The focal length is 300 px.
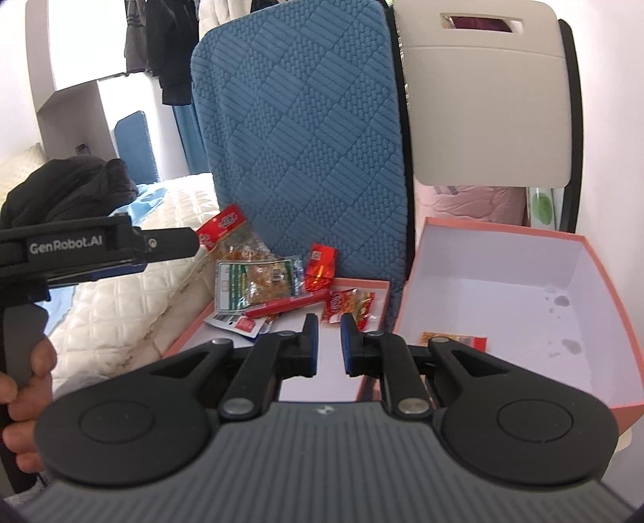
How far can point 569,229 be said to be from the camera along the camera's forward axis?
0.39 metres

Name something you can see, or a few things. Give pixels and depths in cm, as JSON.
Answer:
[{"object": "red stick", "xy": [288, 307], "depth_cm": 48.3}, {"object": "deeper pink box", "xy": [499, 282], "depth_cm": 45.2}]

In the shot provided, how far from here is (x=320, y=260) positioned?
52.7 centimetres

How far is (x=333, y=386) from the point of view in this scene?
1.203ft

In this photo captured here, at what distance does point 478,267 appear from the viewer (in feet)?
1.50

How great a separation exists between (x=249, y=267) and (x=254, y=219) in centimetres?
9.0

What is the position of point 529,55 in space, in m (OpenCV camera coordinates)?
(0.309, -0.302, 0.295)

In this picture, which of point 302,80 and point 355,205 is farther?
point 355,205

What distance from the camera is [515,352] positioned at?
0.33 meters

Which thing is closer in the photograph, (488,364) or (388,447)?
(388,447)

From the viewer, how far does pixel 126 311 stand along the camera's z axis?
14.63 inches

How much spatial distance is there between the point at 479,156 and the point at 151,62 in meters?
1.57

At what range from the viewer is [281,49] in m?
0.37

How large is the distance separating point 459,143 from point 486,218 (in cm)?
65.2

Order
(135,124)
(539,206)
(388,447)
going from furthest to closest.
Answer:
(135,124)
(539,206)
(388,447)

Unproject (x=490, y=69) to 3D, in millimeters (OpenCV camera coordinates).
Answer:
(243, -274, 330)

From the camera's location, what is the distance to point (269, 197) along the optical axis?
19.99 inches

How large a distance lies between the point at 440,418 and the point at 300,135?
0.45 meters
